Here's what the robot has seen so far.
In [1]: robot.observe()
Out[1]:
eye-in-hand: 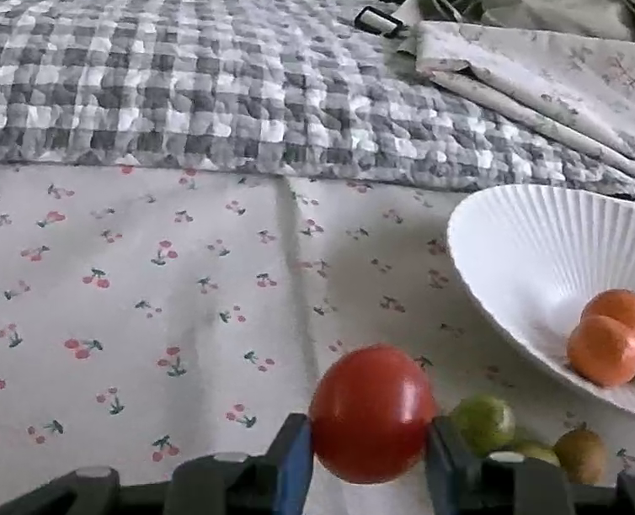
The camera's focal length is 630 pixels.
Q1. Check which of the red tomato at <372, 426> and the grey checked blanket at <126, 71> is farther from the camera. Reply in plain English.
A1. Between the red tomato at <372, 426> and the grey checked blanket at <126, 71>, the one lying at greater depth is the grey checked blanket.

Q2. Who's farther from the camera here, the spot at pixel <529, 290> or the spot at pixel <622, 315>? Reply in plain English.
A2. Measured from the camera, the farther of the spot at pixel <529, 290> and the spot at pixel <622, 315> is the spot at pixel <529, 290>.

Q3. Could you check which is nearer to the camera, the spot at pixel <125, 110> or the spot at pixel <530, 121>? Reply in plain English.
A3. When the spot at pixel <125, 110> and the spot at pixel <530, 121> are compared by distance to the camera, the closer is the spot at pixel <125, 110>.

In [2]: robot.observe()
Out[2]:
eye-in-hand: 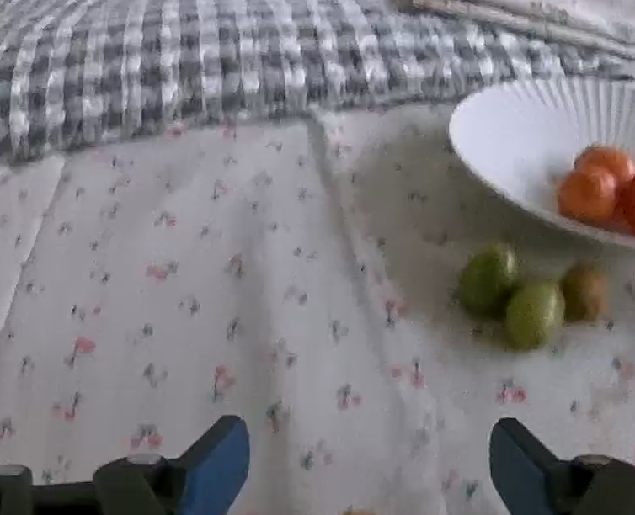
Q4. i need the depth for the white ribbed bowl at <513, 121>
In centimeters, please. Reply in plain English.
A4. The distance between the lens and the white ribbed bowl at <513, 121> is 40.1 cm.

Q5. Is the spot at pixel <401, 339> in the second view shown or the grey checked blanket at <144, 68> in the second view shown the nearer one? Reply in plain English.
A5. In the depth comparison of the spot at pixel <401, 339> in the second view shown and the grey checked blanket at <144, 68> in the second view shown, the closer one is the spot at pixel <401, 339> in the second view shown.

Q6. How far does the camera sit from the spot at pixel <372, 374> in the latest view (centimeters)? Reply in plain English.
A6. The camera depth at the spot at pixel <372, 374> in the latest view is 26.7 cm.

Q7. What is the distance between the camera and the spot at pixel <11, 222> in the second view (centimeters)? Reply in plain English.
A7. The distance between the lens and the spot at pixel <11, 222> in the second view is 38.8 cm.

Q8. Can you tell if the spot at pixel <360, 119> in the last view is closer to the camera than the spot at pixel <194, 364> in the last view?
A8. no

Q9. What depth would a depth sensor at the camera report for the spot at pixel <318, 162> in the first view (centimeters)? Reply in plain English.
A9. The spot at pixel <318, 162> in the first view appears at a camera distance of 41.3 cm.

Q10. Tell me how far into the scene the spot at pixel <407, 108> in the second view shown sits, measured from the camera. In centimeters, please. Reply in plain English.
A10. The spot at pixel <407, 108> in the second view shown has a depth from the camera of 46.8 cm.

